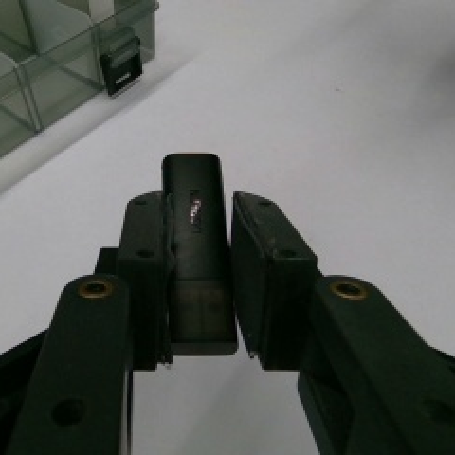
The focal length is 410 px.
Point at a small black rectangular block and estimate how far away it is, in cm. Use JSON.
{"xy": [196, 285], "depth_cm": 9.4}
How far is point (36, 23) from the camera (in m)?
0.244
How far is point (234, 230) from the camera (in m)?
0.099
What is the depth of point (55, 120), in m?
0.229
